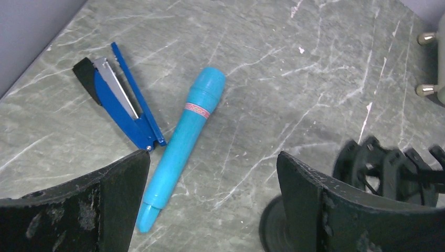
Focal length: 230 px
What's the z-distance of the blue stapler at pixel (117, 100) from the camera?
In camera coordinates, the blue stapler at pixel (117, 100) has a depth of 29.2 cm.
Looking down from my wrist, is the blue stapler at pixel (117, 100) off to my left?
yes
